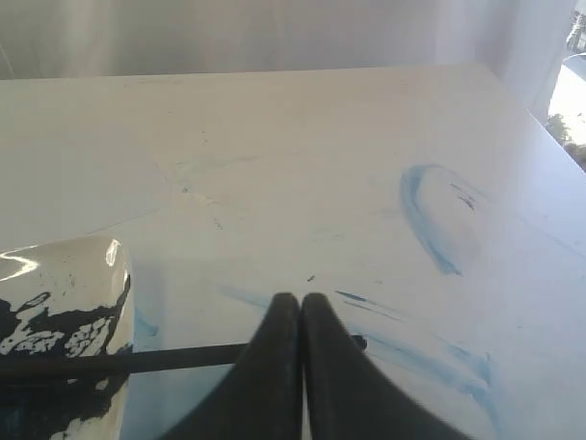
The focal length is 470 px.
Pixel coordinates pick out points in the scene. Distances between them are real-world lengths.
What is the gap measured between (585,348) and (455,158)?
23.1 cm

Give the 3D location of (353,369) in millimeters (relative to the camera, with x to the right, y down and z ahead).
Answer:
(10, 26, 83)

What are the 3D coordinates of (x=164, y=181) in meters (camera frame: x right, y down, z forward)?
(-0.126, -0.037, 0.465)

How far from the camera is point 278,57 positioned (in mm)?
749

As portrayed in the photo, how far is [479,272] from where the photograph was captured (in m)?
0.352

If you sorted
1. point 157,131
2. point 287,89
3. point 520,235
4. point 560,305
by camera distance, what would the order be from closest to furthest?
point 560,305 < point 520,235 < point 157,131 < point 287,89

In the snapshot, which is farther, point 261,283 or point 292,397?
point 261,283

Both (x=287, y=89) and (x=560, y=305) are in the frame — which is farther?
(x=287, y=89)

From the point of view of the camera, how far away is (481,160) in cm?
47.4

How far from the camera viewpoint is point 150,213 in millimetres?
424

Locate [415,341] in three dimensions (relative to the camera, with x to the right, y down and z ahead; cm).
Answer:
(7.8, 7.7, 30.6)

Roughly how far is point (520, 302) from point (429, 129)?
25.5 centimetres

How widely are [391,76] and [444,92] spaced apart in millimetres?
85

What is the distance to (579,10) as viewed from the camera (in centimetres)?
67.2

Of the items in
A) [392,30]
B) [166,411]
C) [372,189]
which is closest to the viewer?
[166,411]

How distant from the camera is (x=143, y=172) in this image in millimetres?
482

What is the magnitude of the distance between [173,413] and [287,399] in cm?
22.1

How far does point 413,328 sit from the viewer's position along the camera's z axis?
314 mm

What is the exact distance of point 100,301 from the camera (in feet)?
1.083

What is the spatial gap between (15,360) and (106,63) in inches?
23.22

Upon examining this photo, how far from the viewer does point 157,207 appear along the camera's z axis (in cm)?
43.0

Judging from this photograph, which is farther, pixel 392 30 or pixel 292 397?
pixel 392 30

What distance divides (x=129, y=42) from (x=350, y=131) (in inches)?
16.57
